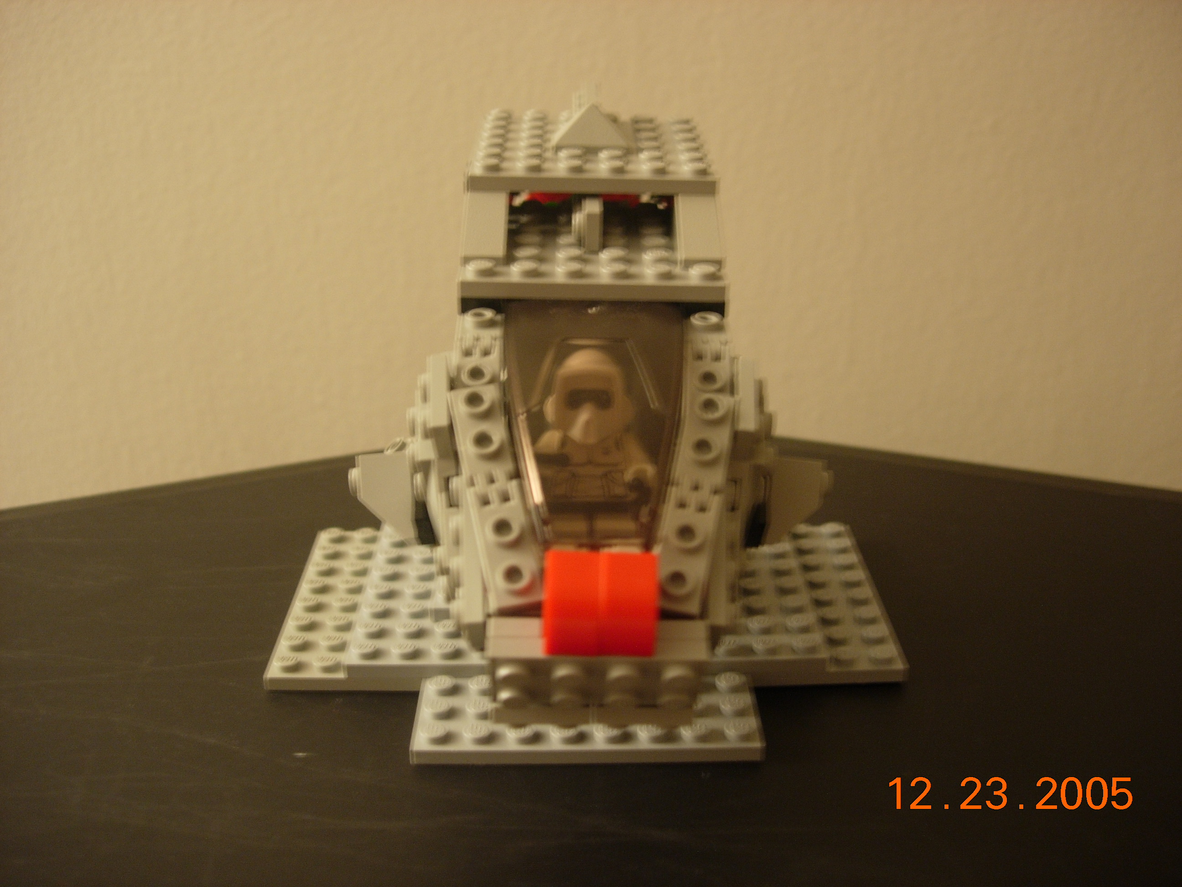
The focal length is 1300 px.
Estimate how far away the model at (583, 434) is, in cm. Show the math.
Edges: (587, 102), (583, 762)
Physical size ~ 13.5 cm
Apparent size = sqrt((587 - 583)**2 + (762 - 102)**2) = 660 px
Depth = focal length * physical size / apparent size = 1300 * 13.5 / 660 = 26.6 cm
